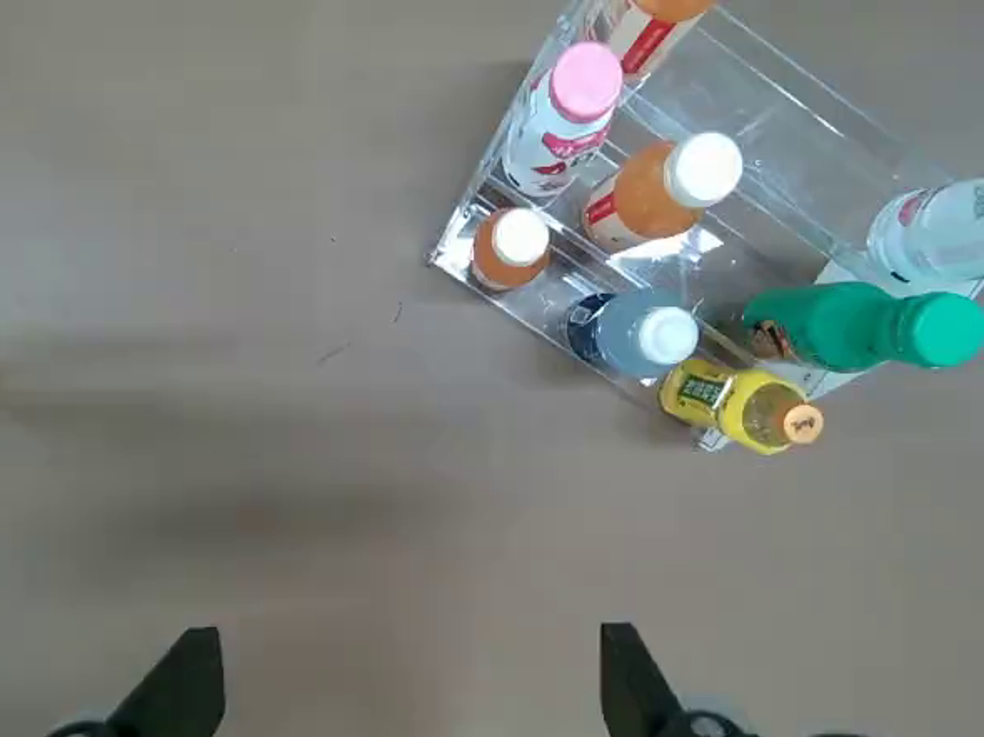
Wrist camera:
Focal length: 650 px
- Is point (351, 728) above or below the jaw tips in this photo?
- below
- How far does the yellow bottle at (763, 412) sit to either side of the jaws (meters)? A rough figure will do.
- 0.24 metres right
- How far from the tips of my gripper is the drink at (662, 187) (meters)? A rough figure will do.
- 0.32 metres
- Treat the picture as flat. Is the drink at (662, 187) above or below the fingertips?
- above
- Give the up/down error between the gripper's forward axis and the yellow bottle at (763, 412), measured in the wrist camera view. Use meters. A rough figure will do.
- 0.01 metres up
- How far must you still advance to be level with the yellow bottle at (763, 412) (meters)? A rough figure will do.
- 0.33 metres
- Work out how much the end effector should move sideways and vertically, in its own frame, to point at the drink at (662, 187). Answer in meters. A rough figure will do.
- 0.13 metres right and 0.16 metres up
